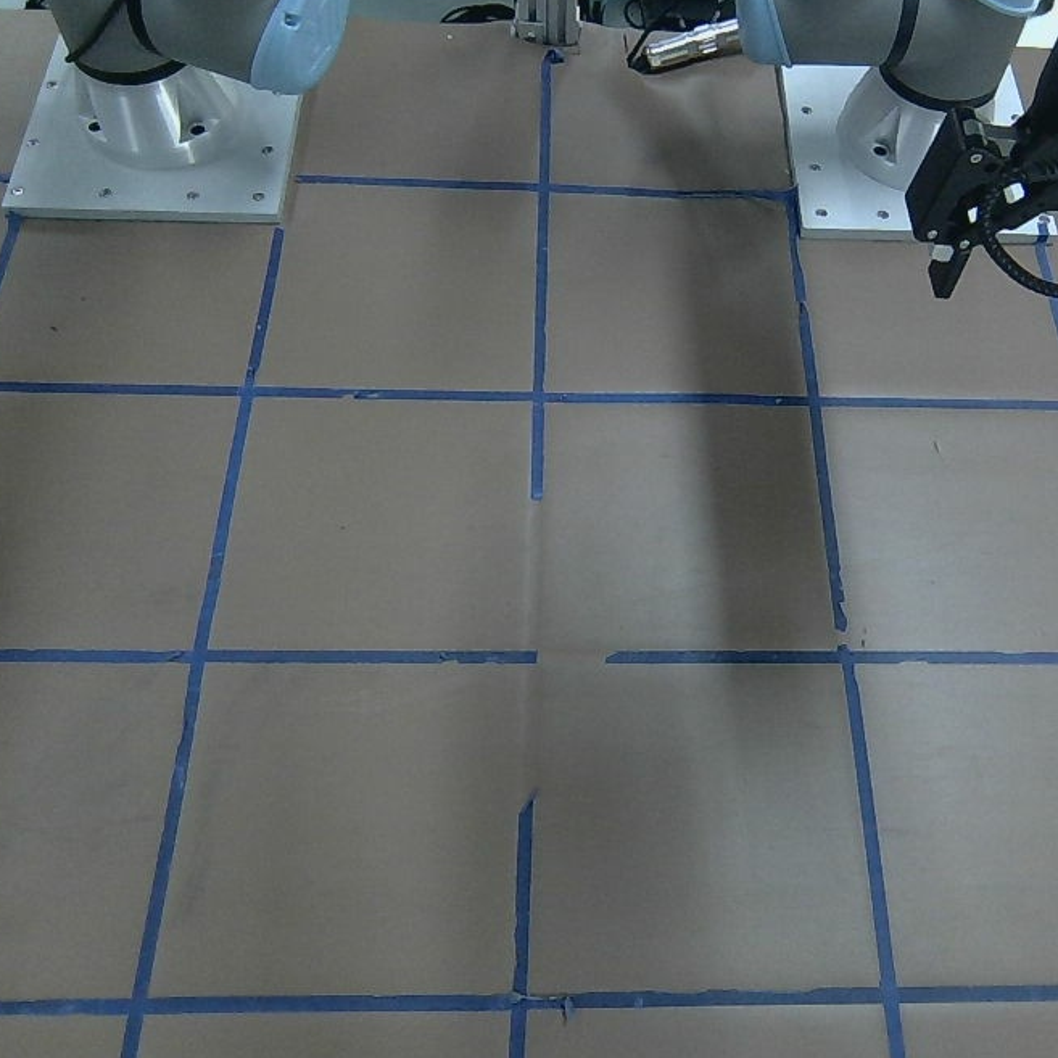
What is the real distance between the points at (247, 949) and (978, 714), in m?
0.54
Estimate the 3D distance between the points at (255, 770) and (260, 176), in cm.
57.4
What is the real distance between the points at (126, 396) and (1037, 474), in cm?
77.6
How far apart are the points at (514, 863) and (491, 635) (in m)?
0.17
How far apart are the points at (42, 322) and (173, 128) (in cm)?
22.0
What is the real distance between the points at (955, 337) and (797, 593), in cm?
31.1
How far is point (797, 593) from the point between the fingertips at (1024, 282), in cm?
36.9
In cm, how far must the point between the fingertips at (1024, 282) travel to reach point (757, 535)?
37.3
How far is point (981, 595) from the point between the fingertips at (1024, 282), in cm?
37.7
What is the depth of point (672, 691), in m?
0.84
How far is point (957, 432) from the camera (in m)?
0.98
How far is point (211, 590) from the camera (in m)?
0.87
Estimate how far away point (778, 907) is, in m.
0.77
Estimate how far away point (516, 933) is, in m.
0.75
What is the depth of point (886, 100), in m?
1.05
